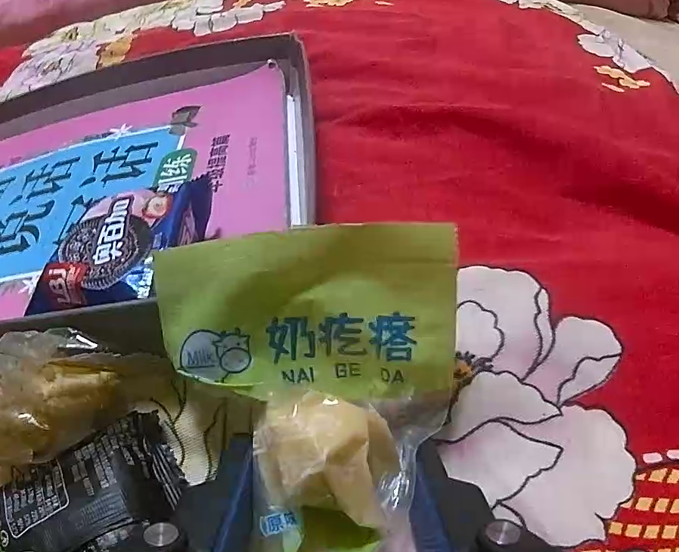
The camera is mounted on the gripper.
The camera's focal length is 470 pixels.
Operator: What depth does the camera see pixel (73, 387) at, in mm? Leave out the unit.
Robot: 104
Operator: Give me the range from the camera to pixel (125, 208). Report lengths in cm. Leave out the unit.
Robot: 15.8
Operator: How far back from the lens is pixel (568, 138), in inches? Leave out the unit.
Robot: 8.3
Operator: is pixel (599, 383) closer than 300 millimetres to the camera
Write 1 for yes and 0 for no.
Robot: 1
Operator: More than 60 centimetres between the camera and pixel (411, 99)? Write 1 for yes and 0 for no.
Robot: 0
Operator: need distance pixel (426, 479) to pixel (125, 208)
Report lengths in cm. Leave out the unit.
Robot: 13.7
